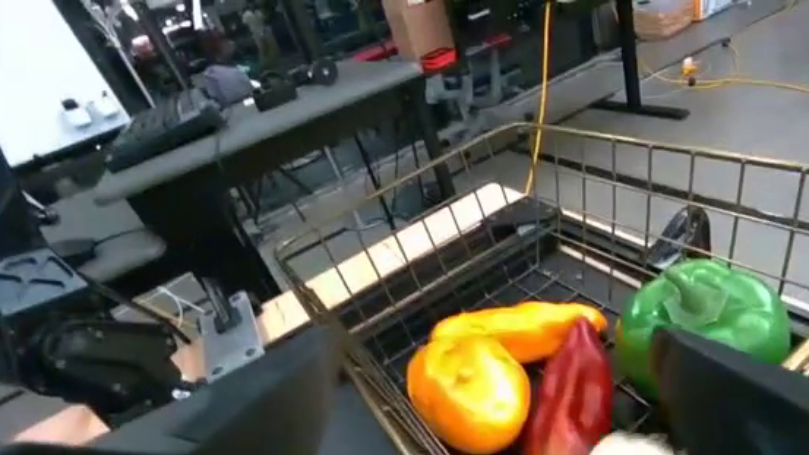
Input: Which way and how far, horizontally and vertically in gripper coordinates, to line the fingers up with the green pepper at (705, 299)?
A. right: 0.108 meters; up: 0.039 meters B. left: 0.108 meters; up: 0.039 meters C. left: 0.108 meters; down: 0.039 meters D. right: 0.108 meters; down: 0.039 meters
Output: D
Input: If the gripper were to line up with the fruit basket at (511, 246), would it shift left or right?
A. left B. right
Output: B
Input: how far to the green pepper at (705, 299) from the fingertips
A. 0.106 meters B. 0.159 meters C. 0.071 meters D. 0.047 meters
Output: B
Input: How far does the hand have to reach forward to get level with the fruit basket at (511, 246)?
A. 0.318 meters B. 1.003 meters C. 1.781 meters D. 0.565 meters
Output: A
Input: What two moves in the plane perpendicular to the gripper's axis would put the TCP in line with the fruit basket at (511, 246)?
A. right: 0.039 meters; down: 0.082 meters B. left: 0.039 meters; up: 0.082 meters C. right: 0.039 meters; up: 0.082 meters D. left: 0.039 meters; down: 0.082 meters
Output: A
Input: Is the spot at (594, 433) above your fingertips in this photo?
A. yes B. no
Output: B
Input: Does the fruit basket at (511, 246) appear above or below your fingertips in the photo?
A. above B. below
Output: A
